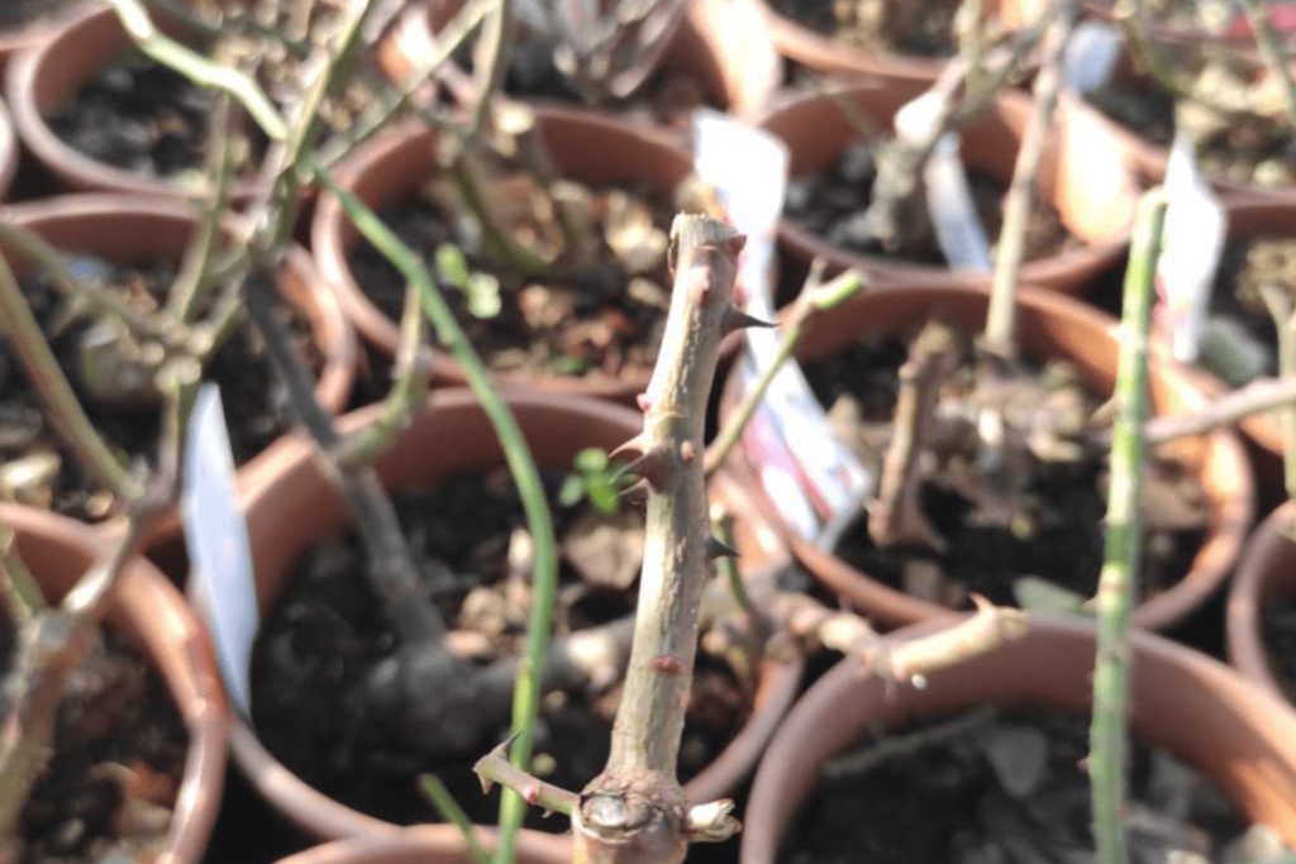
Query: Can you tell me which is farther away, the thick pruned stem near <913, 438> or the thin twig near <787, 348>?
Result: The thick pruned stem
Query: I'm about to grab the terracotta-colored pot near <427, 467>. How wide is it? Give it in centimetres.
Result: 16.1 centimetres
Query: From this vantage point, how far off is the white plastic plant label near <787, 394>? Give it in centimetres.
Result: 51.6 centimetres
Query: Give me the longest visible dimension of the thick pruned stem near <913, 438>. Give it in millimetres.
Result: 63 millimetres
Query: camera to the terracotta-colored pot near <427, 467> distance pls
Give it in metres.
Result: 0.572 metres
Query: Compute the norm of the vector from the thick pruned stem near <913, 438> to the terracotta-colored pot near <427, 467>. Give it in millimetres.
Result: 148 millimetres
